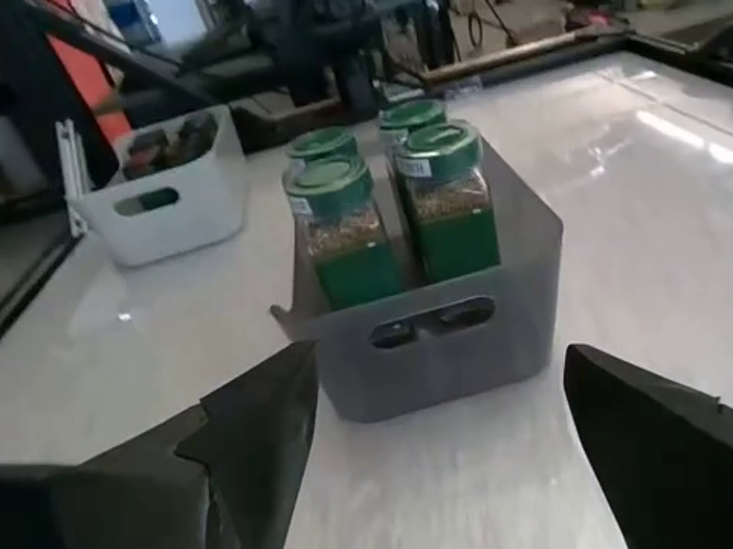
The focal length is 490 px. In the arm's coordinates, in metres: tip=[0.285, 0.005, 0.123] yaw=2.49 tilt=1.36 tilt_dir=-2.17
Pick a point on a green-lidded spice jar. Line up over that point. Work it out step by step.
Green-lidded spice jar: pixel (439, 154)
Where the gripper would land: below the picture
Gap right in the picture ≈ 0.010 m
Gap up in the picture ≈ 0.161 m
Picture right, in the arm's axes = (cos(yaw), sin(yaw)) = (cos(2.49), sin(2.49)) = (-0.795, 0.606)
Picture up, in the arm's axes = (-sin(yaw), cos(yaw)) = (-0.606, -0.795)
Move = gap right * picture right + gap up * picture up = 0.010 * (-0.795, 0.606) + 0.161 * (-0.606, -0.795) = (-0.106, -0.122) m
Target = tip + move = (0.285, 0.005) + (-0.106, -0.122) = (0.179, -0.117) m
Length of the move = sqrt((-0.106)^2 + (-0.122)^2) = 0.162 m
Lined up before the move (within 0.02 m)? 0.162 >= 0.02, so no
